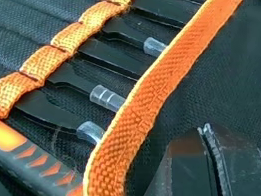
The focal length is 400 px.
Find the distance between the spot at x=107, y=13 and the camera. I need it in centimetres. 13.2 centimetres
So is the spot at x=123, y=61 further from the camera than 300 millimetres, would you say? no
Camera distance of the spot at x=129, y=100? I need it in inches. 4.1 inches
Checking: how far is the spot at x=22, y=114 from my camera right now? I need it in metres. 0.110 metres
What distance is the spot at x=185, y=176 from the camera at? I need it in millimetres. 66 millimetres
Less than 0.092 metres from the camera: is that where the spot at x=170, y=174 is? yes
